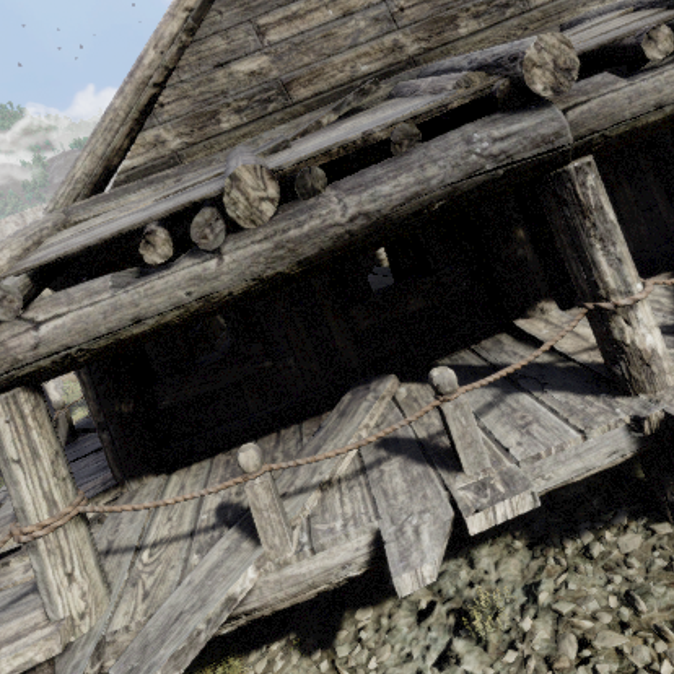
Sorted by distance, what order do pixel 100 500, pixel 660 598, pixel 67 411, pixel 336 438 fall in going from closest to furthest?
1. pixel 660 598
2. pixel 336 438
3. pixel 100 500
4. pixel 67 411

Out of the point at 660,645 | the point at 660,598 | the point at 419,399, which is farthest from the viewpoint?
the point at 419,399

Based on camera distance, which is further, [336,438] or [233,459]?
[233,459]

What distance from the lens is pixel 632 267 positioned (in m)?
3.83

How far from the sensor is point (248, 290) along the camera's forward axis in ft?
12.4

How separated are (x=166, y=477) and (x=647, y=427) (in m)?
4.63

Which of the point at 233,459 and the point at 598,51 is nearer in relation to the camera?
the point at 598,51

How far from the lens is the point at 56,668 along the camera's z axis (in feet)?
12.2

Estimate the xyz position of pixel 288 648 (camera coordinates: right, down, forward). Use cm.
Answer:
(-47, 292, 528)

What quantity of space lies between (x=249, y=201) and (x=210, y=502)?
2.90 metres

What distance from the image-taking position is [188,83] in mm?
5688

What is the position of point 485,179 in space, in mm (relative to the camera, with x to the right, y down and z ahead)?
(1049, -1123, 3624)

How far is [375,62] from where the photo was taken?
5.81 metres

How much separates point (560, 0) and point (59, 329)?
6404 millimetres

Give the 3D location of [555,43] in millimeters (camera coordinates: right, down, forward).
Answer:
(1517, -2046, 3468)

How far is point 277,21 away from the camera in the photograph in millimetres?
5606

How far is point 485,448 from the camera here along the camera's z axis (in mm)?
4138

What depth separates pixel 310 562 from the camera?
12.7ft

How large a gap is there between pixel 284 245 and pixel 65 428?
7160mm

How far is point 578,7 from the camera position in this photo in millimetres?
5849

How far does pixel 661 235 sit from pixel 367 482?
15.7 ft

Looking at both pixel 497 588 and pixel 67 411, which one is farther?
pixel 67 411

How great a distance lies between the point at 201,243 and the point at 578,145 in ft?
9.46
